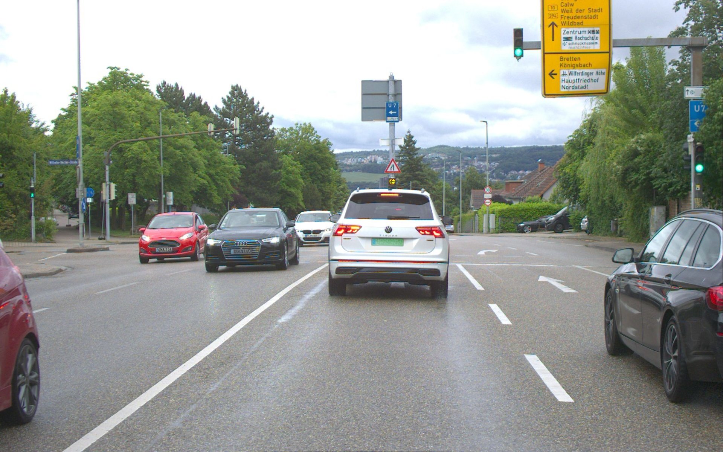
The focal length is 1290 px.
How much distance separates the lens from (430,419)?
29.7 feet

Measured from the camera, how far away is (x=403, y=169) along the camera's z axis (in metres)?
63.0

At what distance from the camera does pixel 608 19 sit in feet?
119

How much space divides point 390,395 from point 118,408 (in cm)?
209

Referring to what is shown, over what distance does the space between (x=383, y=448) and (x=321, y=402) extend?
1.80m

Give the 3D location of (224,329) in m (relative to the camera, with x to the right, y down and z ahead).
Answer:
(-1.60, 1.28, 15.37)

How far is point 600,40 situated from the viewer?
3637cm

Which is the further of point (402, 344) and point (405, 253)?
point (405, 253)

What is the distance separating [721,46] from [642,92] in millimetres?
10629

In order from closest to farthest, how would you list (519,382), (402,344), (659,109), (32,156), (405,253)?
(519,382)
(402,344)
(405,253)
(659,109)
(32,156)

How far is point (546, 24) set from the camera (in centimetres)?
3646

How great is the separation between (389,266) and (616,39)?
1989cm

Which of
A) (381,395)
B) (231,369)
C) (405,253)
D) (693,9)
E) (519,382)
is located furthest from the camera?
(693,9)

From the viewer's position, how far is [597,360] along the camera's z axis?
12530 mm

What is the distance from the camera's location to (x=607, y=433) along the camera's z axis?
8486mm

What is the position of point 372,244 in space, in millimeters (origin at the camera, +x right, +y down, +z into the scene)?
(188, 335, 18707)

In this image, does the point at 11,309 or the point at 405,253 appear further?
the point at 405,253

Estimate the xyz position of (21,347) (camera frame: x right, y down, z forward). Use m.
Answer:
(-2.19, 0.81, 8.38)

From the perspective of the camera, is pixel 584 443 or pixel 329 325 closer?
pixel 584 443

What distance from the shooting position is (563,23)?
36.5 metres

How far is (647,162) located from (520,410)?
39.2 meters

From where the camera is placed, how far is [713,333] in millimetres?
8830

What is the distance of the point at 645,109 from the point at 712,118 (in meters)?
13.3
